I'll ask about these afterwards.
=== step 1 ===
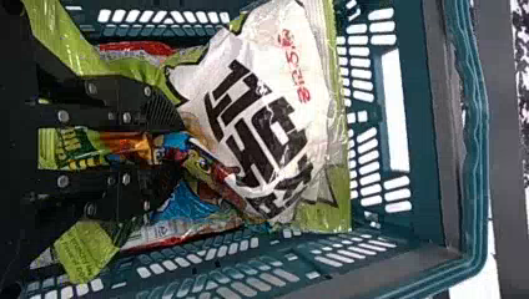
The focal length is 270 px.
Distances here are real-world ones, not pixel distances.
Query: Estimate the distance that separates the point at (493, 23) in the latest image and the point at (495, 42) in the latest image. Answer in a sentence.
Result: The direct distance between the point at (493, 23) in the latest image and the point at (495, 42) in the latest image works out to 0.10 m.
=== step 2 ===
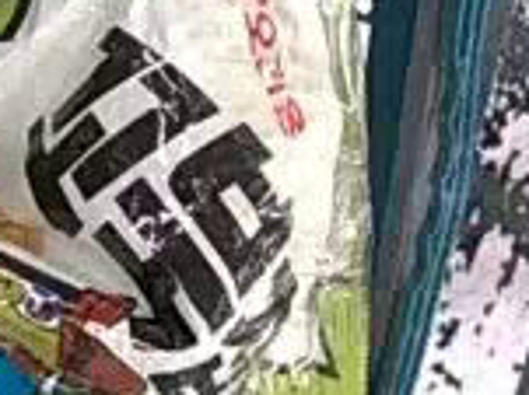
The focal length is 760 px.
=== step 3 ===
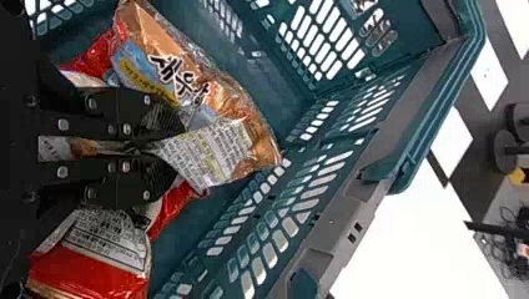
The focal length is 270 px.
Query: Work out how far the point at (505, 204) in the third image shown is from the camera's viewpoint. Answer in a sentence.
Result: The estimated depth of the point at (505, 204) in the third image shown from the camera is 1.88 m.
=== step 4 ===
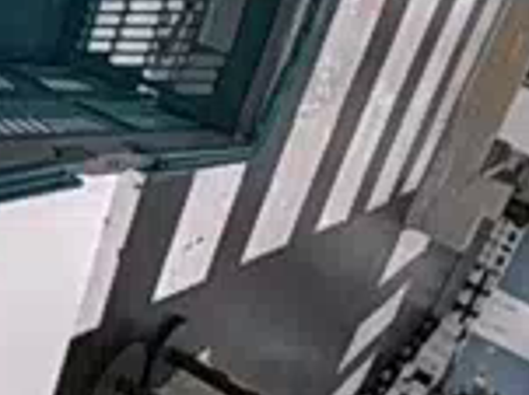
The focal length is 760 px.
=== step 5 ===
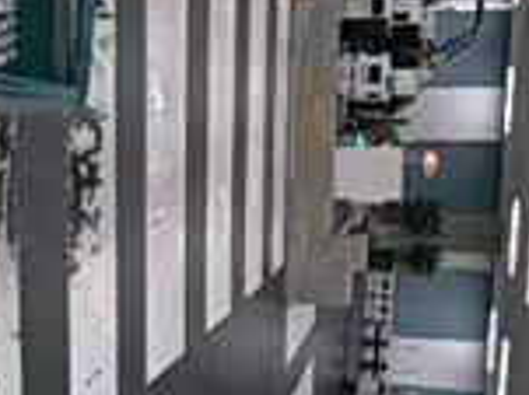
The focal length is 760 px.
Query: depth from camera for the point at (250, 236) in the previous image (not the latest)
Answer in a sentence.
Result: The point at (250, 236) in the previous image (not the latest) sits 3.35 m from the camera.
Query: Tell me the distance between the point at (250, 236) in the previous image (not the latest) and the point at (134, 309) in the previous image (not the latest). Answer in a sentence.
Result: The straight-line distance between the point at (250, 236) in the previous image (not the latest) and the point at (134, 309) in the previous image (not the latest) is 0.85 m.
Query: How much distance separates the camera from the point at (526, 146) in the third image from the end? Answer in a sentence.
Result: From the lens, the point at (526, 146) in the third image from the end is about 1.85 m away.
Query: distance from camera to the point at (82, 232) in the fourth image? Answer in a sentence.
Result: Measured from the camera, the point at (82, 232) in the fourth image is 0.64 m away.
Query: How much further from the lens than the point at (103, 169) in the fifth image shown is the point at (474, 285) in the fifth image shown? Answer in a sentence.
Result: Subtracting the depth of the point at (103, 169) in the fifth image shown from that of the point at (474, 285) in the fifth image shown gives 10.98 m.
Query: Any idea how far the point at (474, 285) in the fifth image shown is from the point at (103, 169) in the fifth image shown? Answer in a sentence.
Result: In the real scene, the point at (474, 285) in the fifth image shown and the point at (103, 169) in the fifth image shown are separated by 11.88 m, point to point.
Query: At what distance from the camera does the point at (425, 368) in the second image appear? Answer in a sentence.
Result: From where the picture was taken, the point at (425, 368) in the second image is about 1.77 m away.
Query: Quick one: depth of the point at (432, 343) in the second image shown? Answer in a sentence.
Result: The point at (432, 343) in the second image shown sits 1.76 m from the camera.
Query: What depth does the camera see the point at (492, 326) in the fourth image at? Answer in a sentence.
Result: From where the picture was taken, the point at (492, 326) in the fourth image is about 14.31 m away.
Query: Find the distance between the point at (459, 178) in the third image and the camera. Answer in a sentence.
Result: The z-distance from the camera to the point at (459, 178) in the third image is 1.66 m.
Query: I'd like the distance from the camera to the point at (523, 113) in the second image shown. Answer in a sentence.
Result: As far as I can tell, the point at (523, 113) in the second image shown is 1.70 m from the camera.
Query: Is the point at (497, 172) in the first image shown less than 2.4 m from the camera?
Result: Yes.
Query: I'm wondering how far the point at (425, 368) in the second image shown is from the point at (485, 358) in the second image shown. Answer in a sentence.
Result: Measured in 3D, the distance from the point at (485, 358) in the second image shown to the point at (425, 368) in the second image shown is 0.20 m.
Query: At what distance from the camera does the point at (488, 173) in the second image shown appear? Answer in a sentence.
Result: The depth of the point at (488, 173) in the second image shown is 1.69 m.
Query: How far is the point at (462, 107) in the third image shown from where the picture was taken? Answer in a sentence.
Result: The picture puts the point at (462, 107) in the third image shown at a depth of 1.72 m.
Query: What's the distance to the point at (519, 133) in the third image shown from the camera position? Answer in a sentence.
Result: In camera coordinates, the point at (519, 133) in the third image shown has a depth of 1.93 m.
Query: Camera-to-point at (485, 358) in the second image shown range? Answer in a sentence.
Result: Along the camera's viewing axis, the point at (485, 358) in the second image shown is 1.89 m out.
